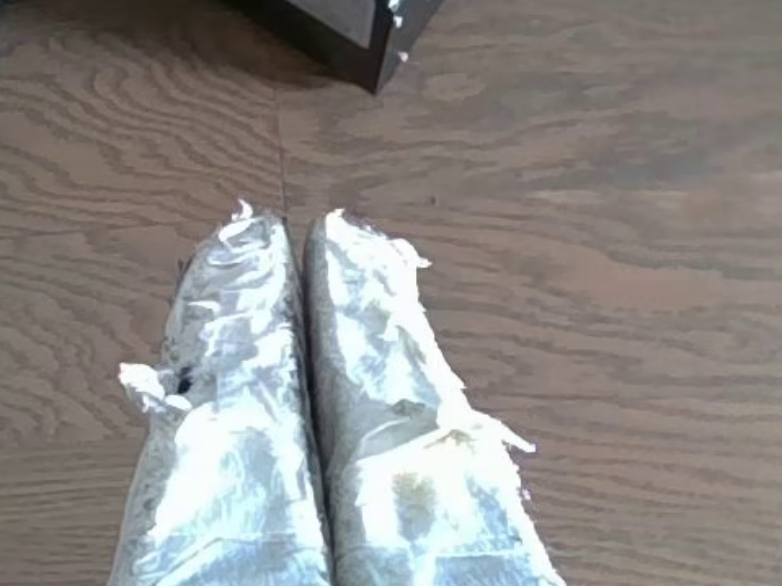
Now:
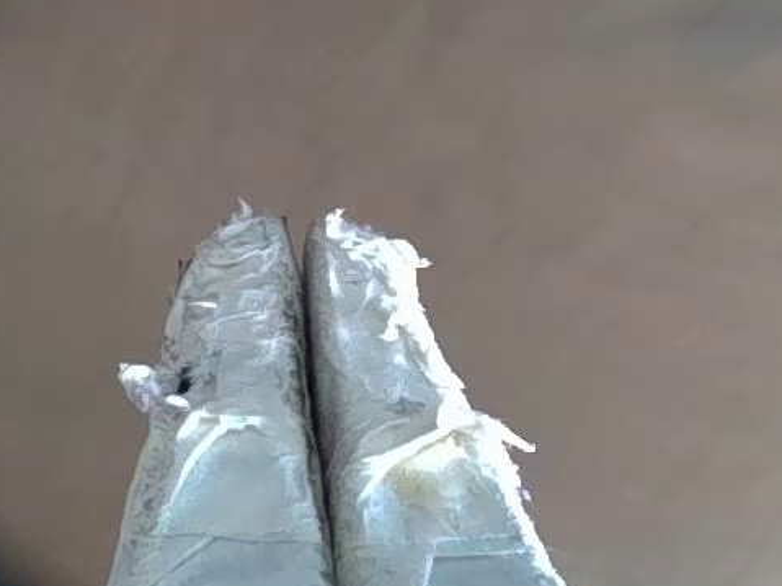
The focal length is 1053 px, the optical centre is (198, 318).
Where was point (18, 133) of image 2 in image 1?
out of view
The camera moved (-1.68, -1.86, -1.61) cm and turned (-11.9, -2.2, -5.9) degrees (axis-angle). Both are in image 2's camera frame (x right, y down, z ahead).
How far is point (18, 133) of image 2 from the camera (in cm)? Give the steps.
Same point in image 1: out of view, so can't triangulate
Depth ≈ 65.4 cm
